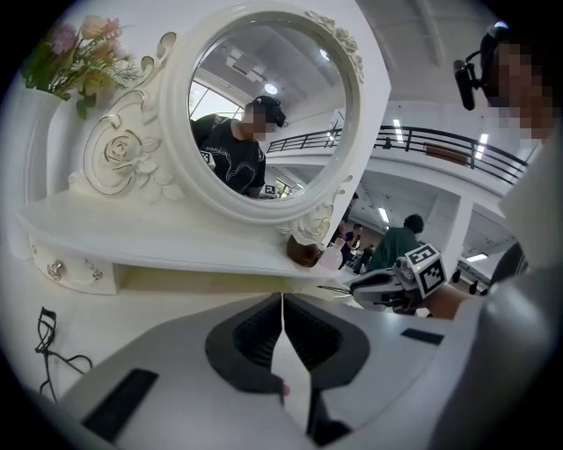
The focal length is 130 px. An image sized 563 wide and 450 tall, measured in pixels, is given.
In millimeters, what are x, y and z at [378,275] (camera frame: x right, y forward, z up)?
(227, 258, -115)

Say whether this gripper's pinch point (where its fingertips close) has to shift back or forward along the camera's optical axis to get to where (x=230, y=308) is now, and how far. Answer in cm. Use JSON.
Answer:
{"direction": "back", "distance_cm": 3.7}

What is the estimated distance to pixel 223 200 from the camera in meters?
0.24

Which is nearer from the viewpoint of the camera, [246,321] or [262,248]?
[246,321]

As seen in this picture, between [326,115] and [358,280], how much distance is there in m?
5.42

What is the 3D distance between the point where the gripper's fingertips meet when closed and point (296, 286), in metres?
0.29

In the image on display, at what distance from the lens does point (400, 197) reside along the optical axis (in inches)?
95.08

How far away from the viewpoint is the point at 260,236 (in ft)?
1.11

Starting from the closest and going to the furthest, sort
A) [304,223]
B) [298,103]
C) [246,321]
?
[246,321]
[304,223]
[298,103]

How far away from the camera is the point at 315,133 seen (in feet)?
12.68

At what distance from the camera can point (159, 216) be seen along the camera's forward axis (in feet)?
0.64

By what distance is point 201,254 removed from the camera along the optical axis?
0.593 feet

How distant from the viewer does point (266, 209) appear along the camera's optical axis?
0.993ft

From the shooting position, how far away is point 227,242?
0.27 m

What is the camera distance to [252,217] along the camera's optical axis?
291mm

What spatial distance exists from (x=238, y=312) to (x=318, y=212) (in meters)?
0.39

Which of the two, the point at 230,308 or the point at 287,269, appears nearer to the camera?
the point at 230,308

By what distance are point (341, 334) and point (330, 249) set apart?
403 millimetres

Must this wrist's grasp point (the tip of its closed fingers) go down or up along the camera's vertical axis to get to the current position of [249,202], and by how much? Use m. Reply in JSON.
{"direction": "up", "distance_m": 0.104}

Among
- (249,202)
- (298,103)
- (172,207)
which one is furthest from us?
(298,103)

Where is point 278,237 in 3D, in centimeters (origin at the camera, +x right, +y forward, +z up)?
(-0.7, 37.7, -3.3)

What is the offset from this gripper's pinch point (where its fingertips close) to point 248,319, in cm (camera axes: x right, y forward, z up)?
(-2.6, -4.7, 0.3)

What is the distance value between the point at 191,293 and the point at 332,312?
24.4 centimetres

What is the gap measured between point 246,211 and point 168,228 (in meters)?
0.16

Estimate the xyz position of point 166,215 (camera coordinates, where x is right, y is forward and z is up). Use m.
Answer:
(-0.212, 0.202, 0.020)

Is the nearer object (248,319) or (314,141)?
(248,319)

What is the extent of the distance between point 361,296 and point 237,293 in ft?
0.86
